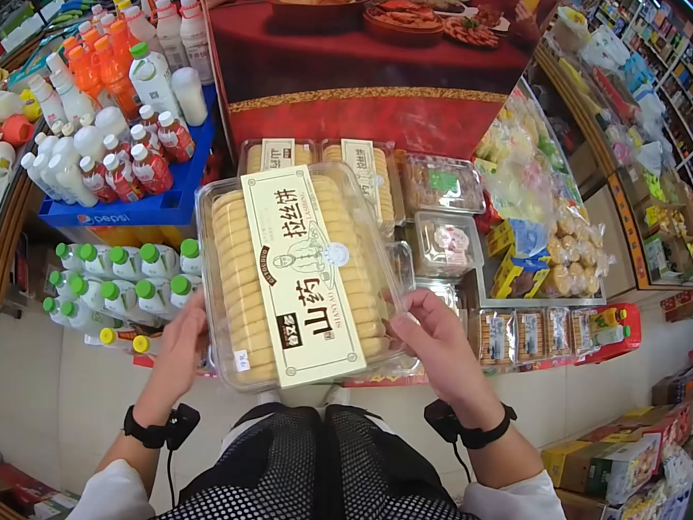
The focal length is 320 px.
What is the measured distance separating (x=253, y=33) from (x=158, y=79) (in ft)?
0.771

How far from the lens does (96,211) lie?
581mm

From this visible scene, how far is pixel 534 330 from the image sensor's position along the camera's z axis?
0.822 m

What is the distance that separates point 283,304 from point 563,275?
921 millimetres

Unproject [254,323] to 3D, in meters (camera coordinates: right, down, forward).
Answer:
(-0.092, 0.064, 0.310)

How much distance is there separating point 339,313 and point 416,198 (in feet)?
1.960

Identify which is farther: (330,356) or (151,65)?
(151,65)

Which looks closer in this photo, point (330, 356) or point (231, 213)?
point (330, 356)

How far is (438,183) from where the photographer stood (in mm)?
855

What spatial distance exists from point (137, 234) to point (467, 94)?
3.135ft

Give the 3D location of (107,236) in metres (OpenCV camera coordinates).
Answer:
(-0.696, -0.078, 0.749)

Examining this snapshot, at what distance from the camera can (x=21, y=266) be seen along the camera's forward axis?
3.298ft

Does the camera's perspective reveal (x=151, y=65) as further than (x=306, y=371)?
Yes

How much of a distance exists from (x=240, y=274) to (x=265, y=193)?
107 millimetres

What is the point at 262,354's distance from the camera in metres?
0.299

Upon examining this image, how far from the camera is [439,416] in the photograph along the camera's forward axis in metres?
0.346

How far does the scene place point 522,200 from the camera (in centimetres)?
77.8

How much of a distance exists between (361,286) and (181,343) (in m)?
0.206

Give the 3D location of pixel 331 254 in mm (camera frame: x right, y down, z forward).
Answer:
(-16, -6, 352)

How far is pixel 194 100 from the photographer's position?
62.9cm

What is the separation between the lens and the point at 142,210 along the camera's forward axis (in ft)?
2.000
